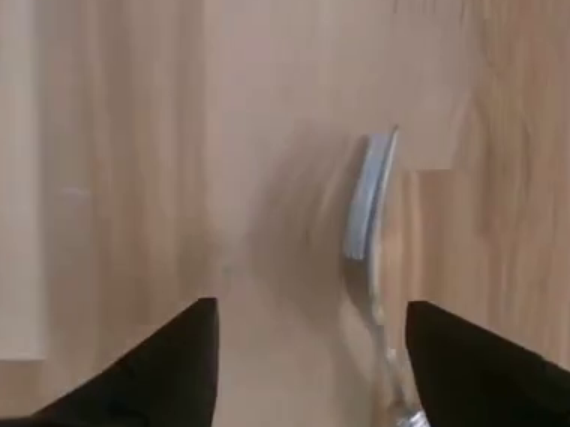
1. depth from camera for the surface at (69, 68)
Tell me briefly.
About 147 mm from the camera.
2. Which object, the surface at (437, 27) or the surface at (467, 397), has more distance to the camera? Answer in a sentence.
The surface at (437, 27) is further.
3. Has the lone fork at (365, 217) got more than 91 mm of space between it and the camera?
Yes.
